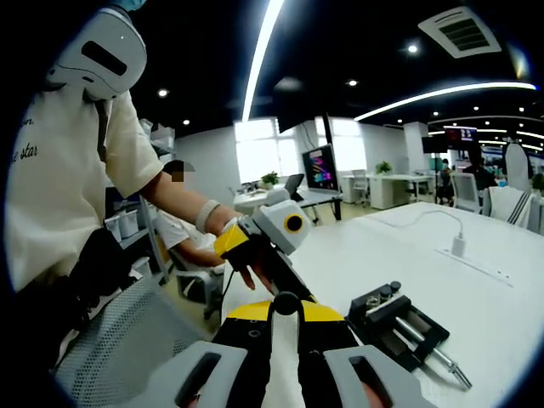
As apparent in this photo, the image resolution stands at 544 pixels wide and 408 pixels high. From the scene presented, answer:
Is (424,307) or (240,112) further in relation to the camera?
(240,112)

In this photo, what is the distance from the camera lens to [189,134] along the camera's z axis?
12.494 feet

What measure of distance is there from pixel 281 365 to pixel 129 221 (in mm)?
1878

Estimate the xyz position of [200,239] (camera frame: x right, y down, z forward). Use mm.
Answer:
(-449, 126, 920)

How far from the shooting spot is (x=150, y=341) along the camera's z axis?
0.140 metres

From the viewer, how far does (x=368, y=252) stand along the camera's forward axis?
470 millimetres

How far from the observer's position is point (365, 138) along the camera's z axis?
14.861ft

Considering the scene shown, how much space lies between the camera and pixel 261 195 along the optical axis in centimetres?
246.0

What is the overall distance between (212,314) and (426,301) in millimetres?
1268

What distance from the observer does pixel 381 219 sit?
28.79 inches

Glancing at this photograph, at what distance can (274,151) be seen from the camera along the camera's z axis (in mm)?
4377

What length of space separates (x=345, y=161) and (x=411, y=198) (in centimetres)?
205.2

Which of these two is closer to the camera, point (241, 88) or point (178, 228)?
point (178, 228)

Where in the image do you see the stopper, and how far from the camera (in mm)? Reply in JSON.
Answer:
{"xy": [286, 303], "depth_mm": 110}

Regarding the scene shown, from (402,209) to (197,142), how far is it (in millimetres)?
4521

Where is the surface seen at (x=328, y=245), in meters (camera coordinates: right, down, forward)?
(0.152, 0.094, 0.567)

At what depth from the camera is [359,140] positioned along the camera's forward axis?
4565mm

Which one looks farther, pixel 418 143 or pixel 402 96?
pixel 418 143
